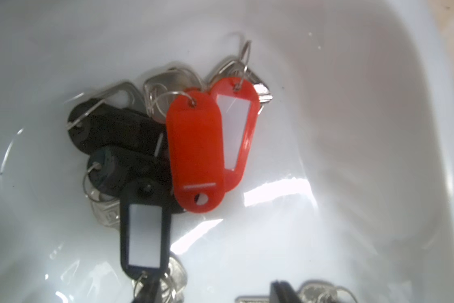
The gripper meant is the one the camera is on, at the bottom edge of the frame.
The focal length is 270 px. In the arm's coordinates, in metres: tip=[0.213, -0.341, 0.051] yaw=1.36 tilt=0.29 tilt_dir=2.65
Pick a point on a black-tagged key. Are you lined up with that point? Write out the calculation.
Black-tagged key: at (145, 198)
Going straight down, the gripper lands at: (218, 237)
Error right in the image ≈ -0.031 m
Error up in the image ≈ 0.023 m
Image right, in the arm's axes = (cos(yaw), sin(yaw)) = (cos(1.36), sin(1.36)) = (0.209, 0.978)
Image up, in the arm's axes = (-sin(yaw), cos(yaw)) = (-0.978, 0.209)
Move = error right * image right + error up * image up = -0.031 * (0.209, 0.978) + 0.023 * (-0.978, 0.209) = (-0.029, -0.026) m
Target = tip + move = (0.213, -0.341) + (-0.029, -0.026) = (0.184, -0.367) m
Length of the move = sqrt((-0.029)^2 + (-0.026)^2) = 0.039 m
Lined up (within 0.02 m)? 0.039 >= 0.02, so no
